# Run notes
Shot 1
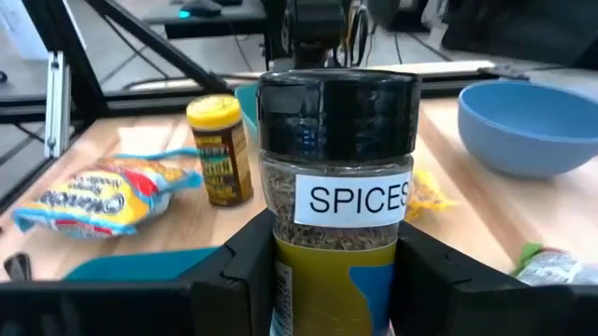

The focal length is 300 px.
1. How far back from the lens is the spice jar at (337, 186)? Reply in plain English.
6.9 cm.
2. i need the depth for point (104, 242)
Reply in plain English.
Somewhere near 28.8 cm.
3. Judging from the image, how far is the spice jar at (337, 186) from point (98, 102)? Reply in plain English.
About 54.1 cm.
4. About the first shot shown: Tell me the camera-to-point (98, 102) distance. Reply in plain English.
Estimated at 48.3 cm.
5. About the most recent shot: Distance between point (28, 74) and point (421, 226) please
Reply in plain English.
About 366.0 cm apart.
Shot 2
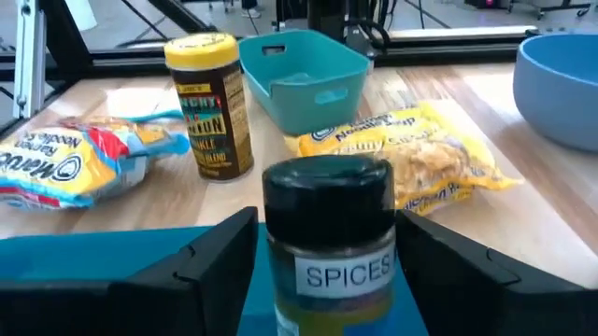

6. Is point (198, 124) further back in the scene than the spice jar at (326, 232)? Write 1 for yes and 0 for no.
1
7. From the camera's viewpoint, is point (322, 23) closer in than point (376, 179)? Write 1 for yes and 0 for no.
0
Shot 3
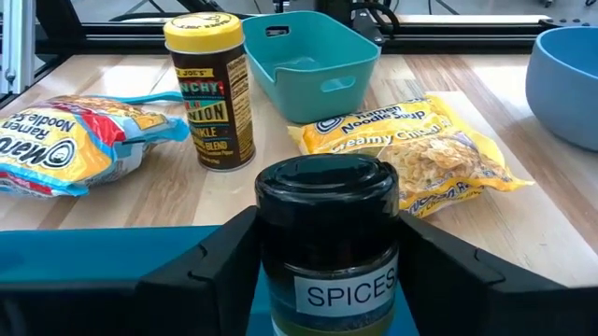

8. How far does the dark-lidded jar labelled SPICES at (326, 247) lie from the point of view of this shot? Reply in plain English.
Somewhere near 7.9 cm.
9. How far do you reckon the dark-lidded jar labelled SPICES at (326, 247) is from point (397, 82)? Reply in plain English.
roughly 32.7 cm
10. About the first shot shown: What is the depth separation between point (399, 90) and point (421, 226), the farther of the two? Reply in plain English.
Approximately 22.7 cm.
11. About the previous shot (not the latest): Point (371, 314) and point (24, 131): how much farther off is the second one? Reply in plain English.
That's about 24.1 cm.
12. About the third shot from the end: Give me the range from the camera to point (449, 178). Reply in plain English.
The camera is 34.9 cm from point (449, 178).
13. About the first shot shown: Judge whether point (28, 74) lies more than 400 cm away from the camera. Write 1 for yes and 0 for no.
0
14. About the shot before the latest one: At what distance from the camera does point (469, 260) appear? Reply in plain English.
Its depth is about 6.6 cm.
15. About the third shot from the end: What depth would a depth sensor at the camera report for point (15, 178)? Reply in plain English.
That's 37.0 cm.
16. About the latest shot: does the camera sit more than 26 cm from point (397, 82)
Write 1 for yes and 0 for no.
1
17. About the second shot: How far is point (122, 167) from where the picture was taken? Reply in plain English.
Point (122, 167) sits about 21.4 cm away.
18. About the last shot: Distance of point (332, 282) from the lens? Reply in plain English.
8.0 cm or so.
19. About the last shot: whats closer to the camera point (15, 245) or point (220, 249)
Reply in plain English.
Point (220, 249), it seems.
